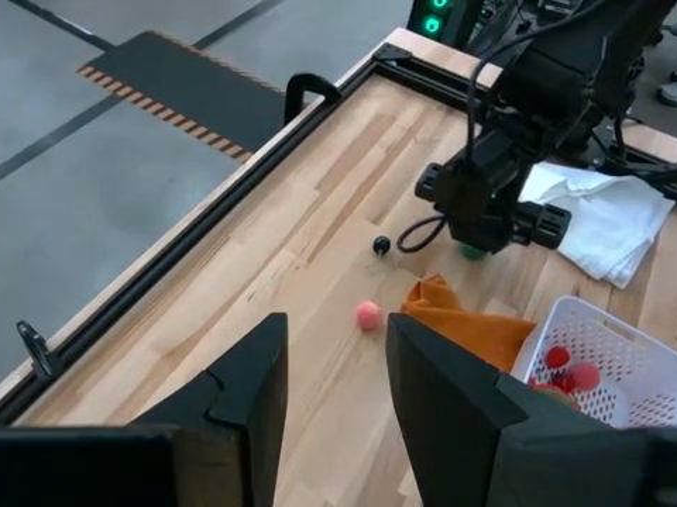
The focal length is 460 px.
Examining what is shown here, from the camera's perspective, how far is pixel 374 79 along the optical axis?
0.876 metres

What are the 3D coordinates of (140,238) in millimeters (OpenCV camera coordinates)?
(-727, -55, 1620)

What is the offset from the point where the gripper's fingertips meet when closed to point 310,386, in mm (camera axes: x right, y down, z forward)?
(-33, 130, 404)

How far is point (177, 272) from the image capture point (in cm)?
57.2

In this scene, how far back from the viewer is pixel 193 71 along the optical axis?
2254 mm

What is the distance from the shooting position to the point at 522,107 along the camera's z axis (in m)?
0.455

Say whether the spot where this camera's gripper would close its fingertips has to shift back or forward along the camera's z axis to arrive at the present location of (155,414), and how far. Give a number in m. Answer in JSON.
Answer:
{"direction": "back", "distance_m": 0.050}

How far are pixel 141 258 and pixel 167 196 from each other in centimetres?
128.4

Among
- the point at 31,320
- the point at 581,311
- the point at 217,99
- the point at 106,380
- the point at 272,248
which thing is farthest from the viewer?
the point at 217,99

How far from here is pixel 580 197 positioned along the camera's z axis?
73.3 cm

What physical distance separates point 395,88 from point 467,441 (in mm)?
875

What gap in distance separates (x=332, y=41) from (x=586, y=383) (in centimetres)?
247.6

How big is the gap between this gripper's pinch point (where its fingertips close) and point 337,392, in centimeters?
42.7

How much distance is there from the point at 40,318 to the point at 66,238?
32.6 cm

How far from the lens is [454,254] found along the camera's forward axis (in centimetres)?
65.4

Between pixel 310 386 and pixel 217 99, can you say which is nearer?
pixel 310 386

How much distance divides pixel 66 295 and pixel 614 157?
1.538 meters

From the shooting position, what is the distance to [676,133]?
89.92 inches

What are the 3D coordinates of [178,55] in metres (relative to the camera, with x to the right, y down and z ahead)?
(-0.833, -1.029, 2.311)

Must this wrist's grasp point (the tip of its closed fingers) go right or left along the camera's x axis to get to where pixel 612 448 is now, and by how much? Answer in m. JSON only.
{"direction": "right", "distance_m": 0.023}

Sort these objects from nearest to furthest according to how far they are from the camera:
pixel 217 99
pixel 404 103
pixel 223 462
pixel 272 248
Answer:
pixel 223 462
pixel 272 248
pixel 404 103
pixel 217 99

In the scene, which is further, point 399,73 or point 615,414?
point 399,73

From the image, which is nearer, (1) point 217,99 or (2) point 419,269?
(2) point 419,269

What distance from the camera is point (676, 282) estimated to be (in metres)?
0.680

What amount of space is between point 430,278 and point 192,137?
5.404 feet

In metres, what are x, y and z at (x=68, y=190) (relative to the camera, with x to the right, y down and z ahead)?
(-1.056, -0.246, 1.702)

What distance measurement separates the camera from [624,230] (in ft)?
2.328
